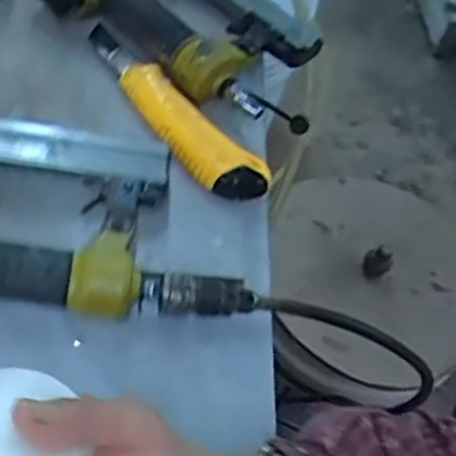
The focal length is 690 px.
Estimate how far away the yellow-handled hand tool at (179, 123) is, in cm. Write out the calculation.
Opposite edges: (88, 37), (263, 195)
Physical size parallel to the image plane ≈ 16.7 cm
Size in the image = √((263 - 88)² + (195 - 37)²) = 236 px
Depth = focal length · physical size / size in the image = 690 · 16.7 / 236 = 48.8 cm
